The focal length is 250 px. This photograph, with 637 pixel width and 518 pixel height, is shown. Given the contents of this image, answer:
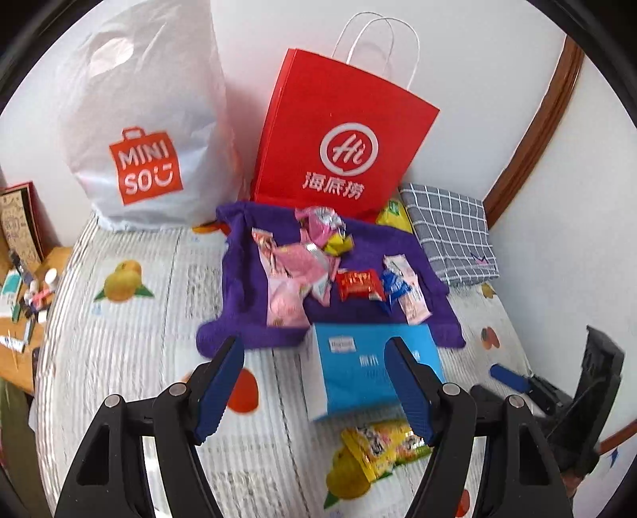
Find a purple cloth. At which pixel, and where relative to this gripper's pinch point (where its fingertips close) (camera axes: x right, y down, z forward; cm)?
(239, 279), offset (-8.0, -3.2, 12.4)

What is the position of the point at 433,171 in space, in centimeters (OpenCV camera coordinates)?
(29.4, -25.9, 51.3)

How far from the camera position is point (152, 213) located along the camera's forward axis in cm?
26.7

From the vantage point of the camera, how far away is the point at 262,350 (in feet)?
0.84

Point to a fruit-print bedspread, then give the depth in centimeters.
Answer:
(131,331), 20.9 centimeters

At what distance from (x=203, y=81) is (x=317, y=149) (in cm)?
17.6

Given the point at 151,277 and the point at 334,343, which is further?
the point at 151,277

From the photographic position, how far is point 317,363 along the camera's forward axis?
0.21m

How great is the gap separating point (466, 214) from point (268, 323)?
1.881 ft

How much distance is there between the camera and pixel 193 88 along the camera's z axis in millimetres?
165

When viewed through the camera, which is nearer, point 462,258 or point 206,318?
point 206,318

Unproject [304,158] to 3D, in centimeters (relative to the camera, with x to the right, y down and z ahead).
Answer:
(-1.4, -16.3, 30.9)

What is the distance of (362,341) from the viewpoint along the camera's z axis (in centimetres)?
23.2

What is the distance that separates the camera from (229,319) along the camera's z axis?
0.734ft

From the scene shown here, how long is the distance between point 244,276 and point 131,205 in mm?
183

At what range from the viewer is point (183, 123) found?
0.19 metres

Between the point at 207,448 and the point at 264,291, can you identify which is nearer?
the point at 207,448

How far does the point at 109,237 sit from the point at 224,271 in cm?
21.4

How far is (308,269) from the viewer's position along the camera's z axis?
29.4cm
